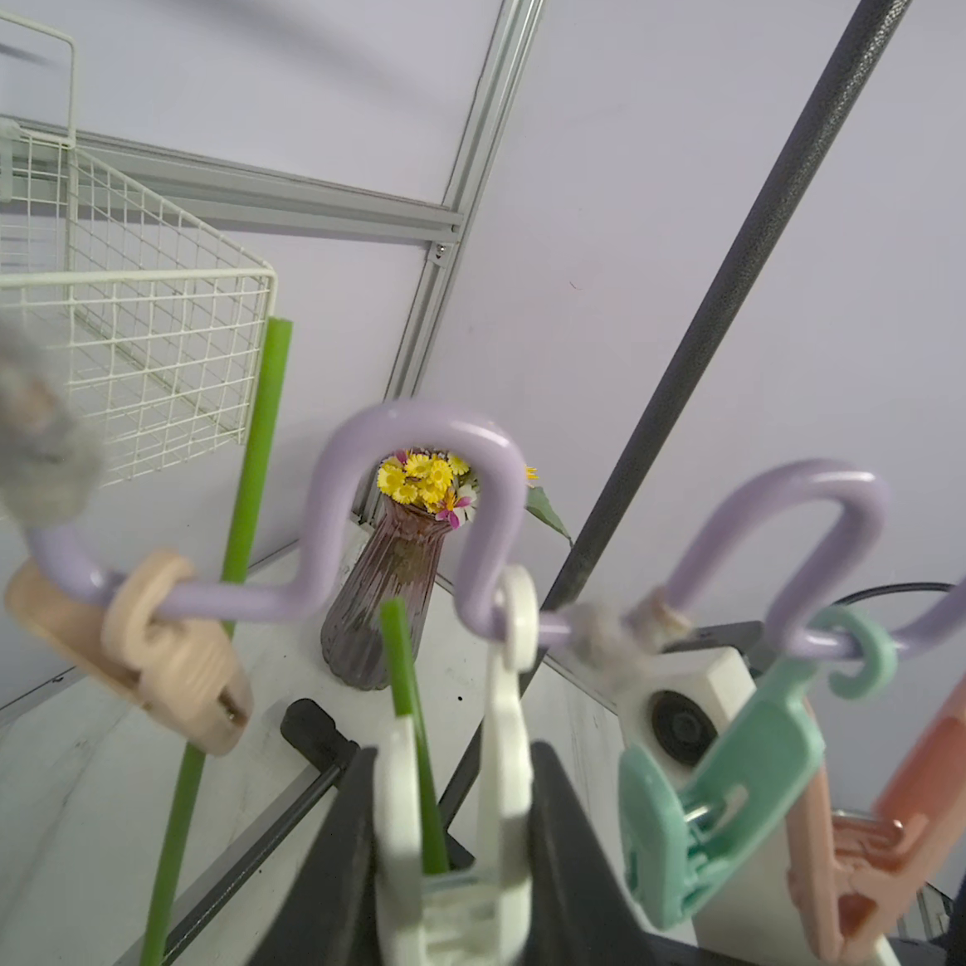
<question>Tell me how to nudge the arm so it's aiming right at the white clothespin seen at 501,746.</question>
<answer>Right: 0.6 centimetres, up: 2.3 centimetres</answer>
